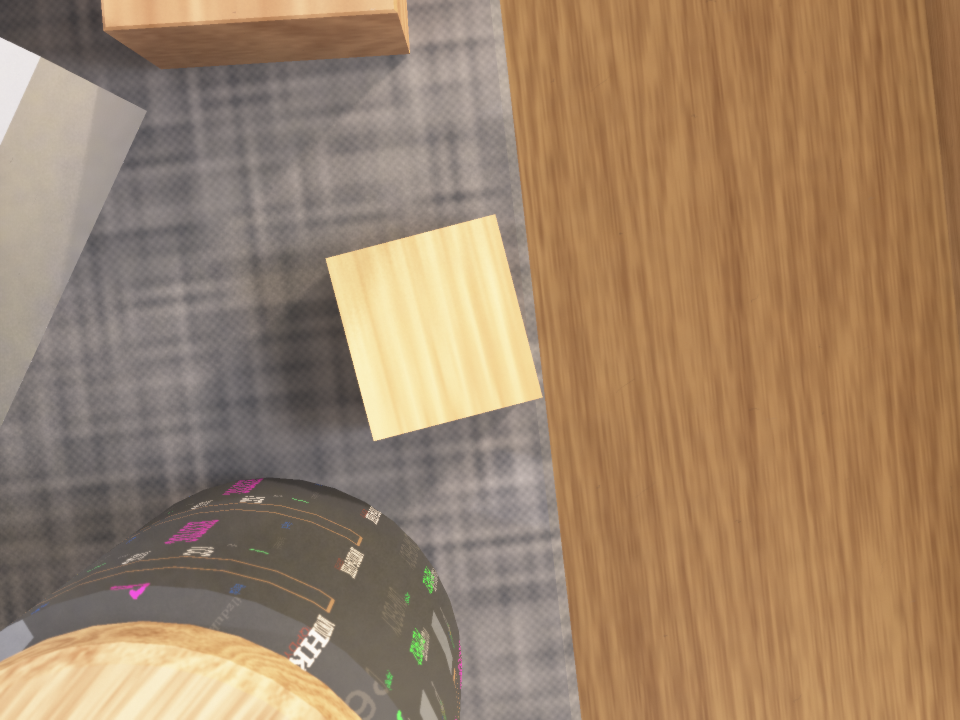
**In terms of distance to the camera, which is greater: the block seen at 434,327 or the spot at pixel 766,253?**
spot at pixel 766,253

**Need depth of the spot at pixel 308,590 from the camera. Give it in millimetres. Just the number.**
216

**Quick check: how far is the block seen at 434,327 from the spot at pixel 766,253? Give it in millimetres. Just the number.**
974

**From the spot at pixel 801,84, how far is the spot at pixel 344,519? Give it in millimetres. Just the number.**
1008

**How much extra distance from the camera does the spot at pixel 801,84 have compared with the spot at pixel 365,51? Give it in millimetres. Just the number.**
918

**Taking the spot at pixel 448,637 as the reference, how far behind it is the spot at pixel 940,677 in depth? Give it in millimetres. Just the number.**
964

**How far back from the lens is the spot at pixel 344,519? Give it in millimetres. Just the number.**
279

